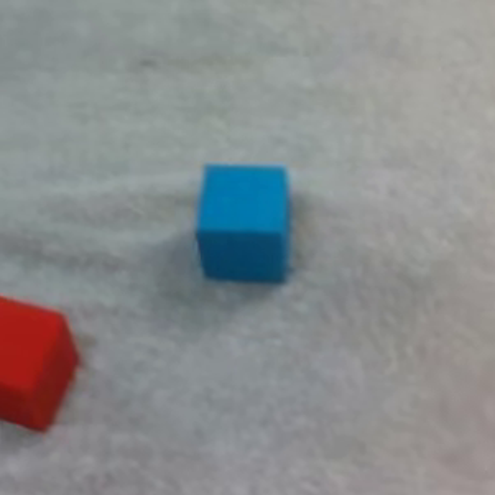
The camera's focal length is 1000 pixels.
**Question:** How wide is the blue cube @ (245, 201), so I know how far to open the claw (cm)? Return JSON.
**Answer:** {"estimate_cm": 4}

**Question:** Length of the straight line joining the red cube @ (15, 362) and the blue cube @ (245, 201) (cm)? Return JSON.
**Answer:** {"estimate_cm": 13}

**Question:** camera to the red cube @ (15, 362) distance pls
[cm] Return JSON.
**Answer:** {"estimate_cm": 42}

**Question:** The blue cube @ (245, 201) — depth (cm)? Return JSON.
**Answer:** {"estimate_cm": 46}

